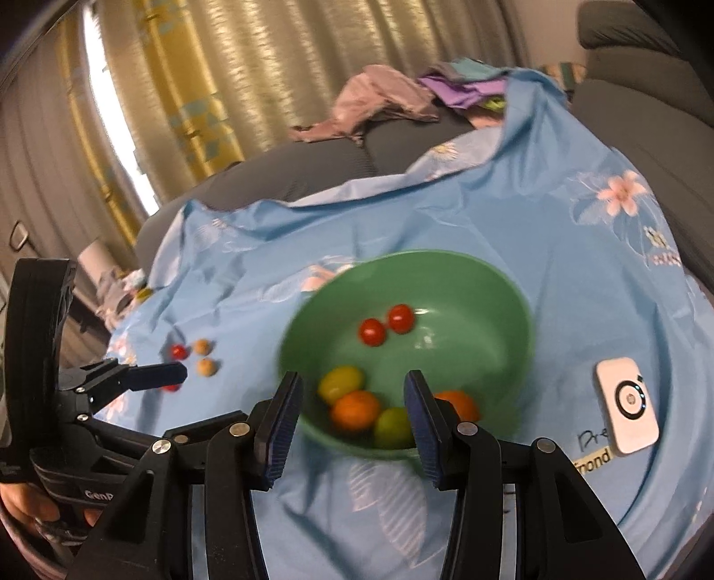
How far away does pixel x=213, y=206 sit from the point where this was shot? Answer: 53.2 cm
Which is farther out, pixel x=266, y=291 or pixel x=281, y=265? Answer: pixel x=281, y=265
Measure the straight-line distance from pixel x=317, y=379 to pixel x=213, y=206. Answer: 50.7 cm
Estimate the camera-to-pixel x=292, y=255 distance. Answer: 46.2 cm
